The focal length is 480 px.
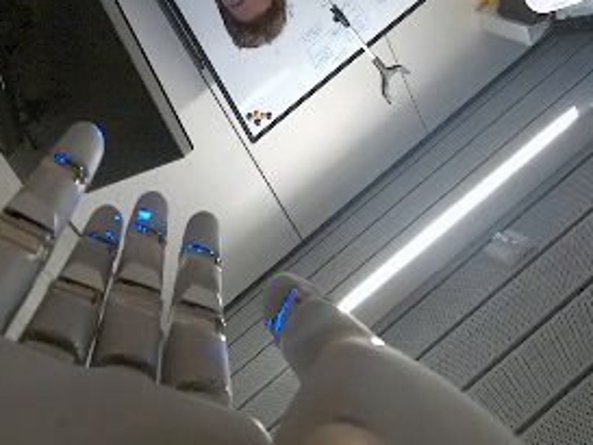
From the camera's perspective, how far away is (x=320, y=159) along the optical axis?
2502mm

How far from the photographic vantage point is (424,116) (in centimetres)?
270.1

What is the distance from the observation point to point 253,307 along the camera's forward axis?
238.6cm

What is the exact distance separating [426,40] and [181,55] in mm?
1242

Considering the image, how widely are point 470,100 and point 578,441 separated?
1.868 m

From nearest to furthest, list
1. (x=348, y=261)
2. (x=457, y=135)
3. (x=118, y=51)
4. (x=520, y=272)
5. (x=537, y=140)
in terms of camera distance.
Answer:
(x=118, y=51) → (x=520, y=272) → (x=537, y=140) → (x=348, y=261) → (x=457, y=135)

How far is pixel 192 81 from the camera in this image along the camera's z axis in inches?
82.91

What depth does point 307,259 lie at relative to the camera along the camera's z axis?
247.4cm

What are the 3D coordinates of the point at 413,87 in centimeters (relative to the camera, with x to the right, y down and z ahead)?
(56.3, -62.1, 261.9)

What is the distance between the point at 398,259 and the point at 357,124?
0.823m

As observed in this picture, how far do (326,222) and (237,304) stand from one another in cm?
62.9

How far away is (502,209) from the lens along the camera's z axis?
2.061m

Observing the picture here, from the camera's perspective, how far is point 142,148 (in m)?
0.802

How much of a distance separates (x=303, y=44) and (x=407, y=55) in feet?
2.206

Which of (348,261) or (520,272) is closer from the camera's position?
(520,272)

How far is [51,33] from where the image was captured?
2.445 feet

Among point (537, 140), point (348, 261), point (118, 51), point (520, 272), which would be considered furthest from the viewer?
point (348, 261)

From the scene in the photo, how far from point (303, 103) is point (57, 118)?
5.333 feet

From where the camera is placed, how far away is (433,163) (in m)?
2.568

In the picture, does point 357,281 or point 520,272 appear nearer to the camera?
point 520,272

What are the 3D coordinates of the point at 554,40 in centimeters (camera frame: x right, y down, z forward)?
(131.1, -86.9, 284.9)

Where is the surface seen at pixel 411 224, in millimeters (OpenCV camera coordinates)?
(495, 17, 2289)

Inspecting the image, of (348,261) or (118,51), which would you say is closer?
(118,51)
